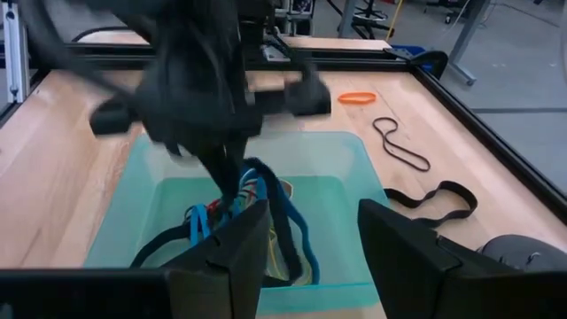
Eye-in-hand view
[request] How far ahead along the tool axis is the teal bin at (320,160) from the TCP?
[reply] 0.244 m
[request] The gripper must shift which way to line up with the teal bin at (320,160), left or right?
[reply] Right
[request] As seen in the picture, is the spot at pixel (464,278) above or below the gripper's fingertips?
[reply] Below
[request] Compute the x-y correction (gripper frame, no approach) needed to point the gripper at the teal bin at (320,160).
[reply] Right by 0.034 m, then down by 0.071 m
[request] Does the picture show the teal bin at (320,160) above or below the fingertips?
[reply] Above
